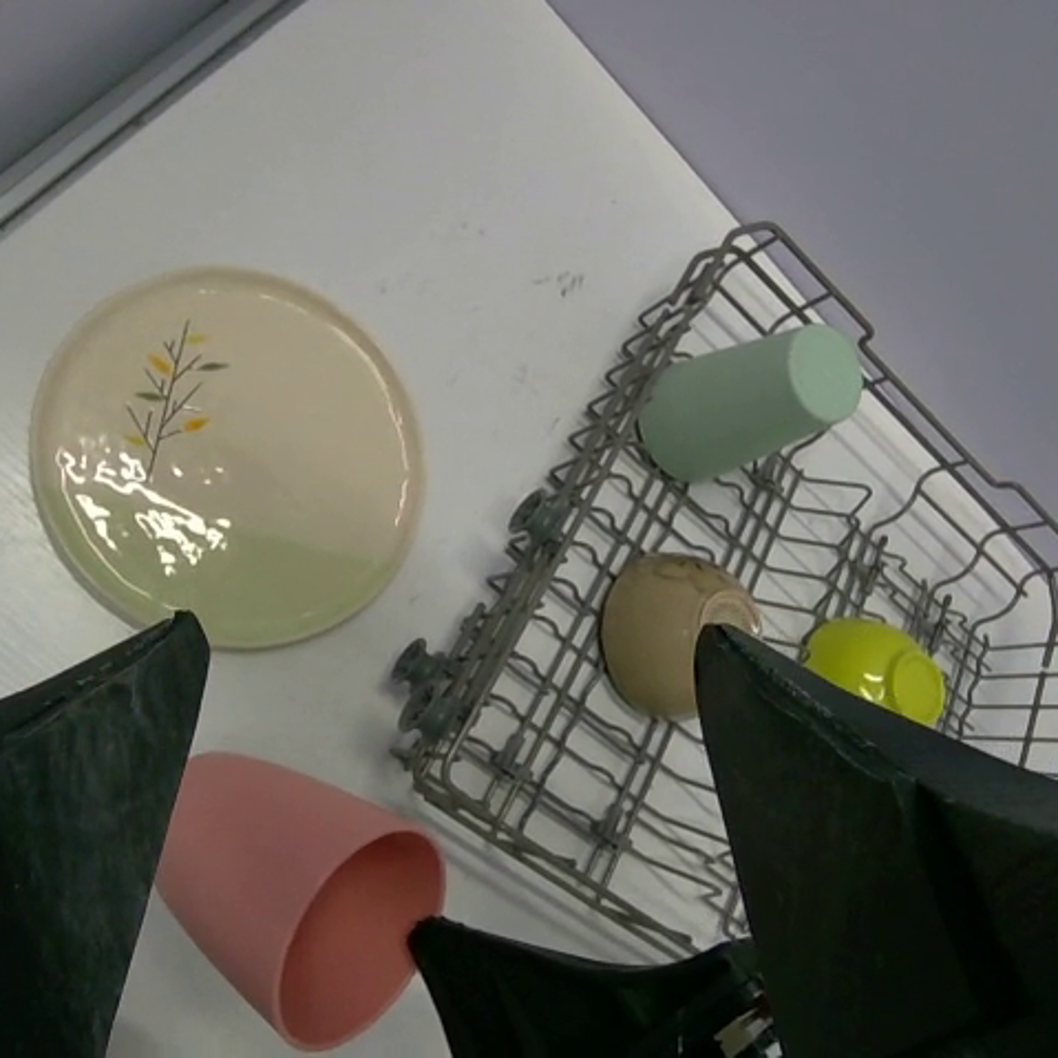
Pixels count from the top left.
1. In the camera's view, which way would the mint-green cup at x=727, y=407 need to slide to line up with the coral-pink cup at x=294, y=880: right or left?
Left.
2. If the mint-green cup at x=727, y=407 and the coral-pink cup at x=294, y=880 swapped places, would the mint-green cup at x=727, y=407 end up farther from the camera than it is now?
No.
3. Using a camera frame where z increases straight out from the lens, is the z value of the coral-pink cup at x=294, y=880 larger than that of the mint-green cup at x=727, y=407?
No.
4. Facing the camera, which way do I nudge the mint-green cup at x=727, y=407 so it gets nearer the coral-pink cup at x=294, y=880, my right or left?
Right.
